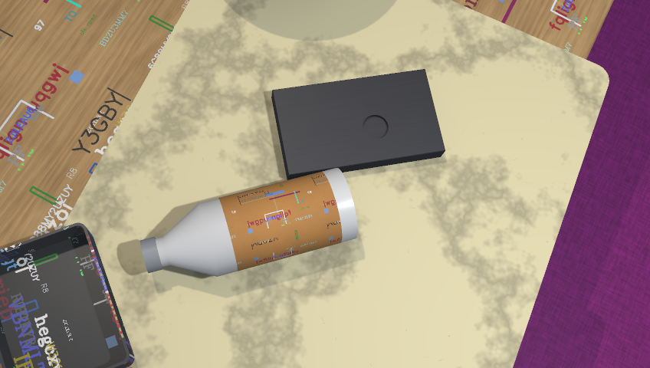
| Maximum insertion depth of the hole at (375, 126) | 0.4 cm |
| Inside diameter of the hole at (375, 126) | 2.5 cm |
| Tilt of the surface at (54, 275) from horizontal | 0° |
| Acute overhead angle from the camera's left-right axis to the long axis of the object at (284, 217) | 17° |
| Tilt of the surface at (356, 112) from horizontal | 0° |
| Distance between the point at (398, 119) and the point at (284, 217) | 16.8 cm |
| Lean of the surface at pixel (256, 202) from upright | 64° |
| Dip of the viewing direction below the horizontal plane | 72° |
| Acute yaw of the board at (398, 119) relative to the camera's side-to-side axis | 11° |
